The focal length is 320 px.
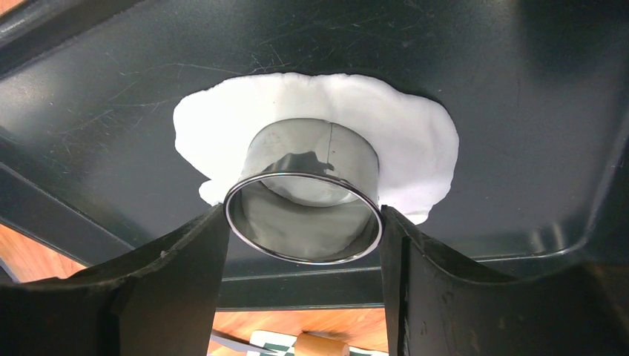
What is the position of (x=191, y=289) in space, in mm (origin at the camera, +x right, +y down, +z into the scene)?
(-38, 36, 101)

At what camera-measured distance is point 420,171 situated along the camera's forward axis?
15.4cm

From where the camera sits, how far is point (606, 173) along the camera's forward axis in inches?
5.66

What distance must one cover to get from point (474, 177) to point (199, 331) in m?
0.139

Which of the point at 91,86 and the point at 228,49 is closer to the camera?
the point at 228,49

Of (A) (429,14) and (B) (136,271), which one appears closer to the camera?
(B) (136,271)

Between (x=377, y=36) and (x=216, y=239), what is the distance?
0.319ft

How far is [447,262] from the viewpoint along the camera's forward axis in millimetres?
77

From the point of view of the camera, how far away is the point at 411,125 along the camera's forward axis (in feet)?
0.438

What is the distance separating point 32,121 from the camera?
163 millimetres

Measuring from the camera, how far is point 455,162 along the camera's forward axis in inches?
5.89

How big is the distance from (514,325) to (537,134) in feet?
0.383

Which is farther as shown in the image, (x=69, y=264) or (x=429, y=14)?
(x=69, y=264)

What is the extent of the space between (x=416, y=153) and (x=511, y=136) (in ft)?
0.129

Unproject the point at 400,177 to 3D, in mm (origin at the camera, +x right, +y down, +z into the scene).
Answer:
(44, 1, 159)

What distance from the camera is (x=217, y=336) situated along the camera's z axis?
1.457 feet

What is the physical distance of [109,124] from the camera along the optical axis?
15.8 centimetres

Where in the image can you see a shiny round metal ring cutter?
(311, 152)
